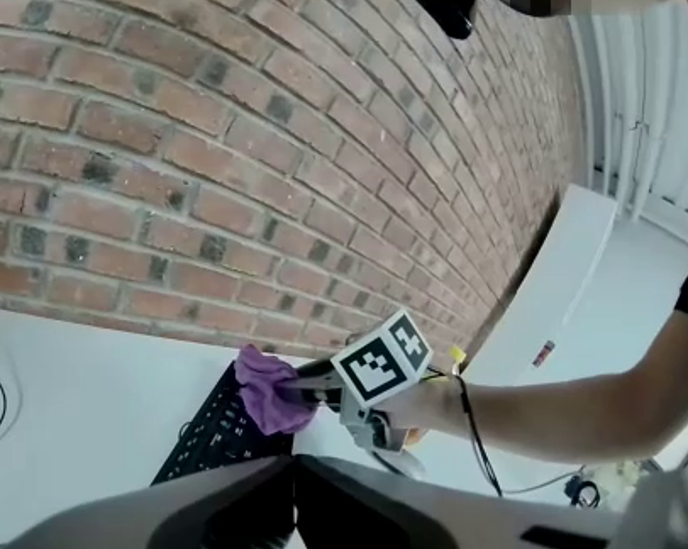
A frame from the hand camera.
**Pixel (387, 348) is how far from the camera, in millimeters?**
I'd say 234 millimeters.

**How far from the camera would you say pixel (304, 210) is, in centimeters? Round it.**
Roughly 45 centimeters.

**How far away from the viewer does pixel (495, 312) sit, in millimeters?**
It's about 1324 millimeters away.

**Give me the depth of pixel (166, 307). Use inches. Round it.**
About 14 inches from the camera.

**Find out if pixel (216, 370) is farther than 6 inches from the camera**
Yes.

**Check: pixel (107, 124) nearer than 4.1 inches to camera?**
No.

